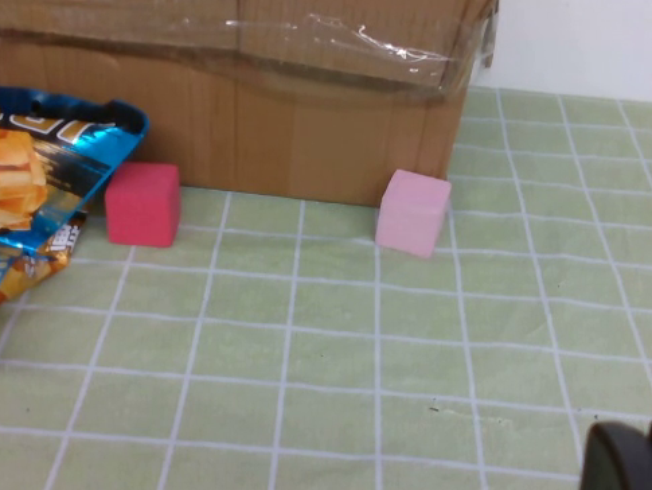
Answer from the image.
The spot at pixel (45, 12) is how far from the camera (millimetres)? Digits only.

464

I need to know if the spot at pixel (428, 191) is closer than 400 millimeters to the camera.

Nope.

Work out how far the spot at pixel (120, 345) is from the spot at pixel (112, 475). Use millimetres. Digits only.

82

